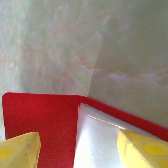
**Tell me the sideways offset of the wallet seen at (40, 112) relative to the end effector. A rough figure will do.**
left 0.03 m

